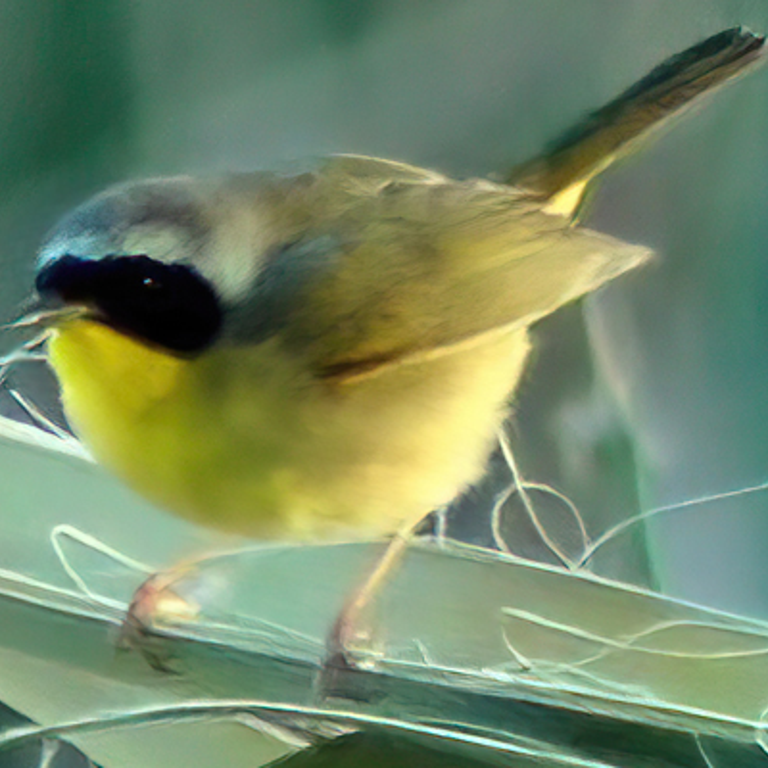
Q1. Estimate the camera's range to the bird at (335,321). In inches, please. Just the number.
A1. 5.8

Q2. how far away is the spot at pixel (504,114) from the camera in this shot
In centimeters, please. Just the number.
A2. 14.6

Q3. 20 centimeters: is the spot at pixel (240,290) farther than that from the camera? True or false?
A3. False

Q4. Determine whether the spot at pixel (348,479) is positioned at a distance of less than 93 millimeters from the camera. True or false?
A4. False

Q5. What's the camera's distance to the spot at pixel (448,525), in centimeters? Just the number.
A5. 15.6

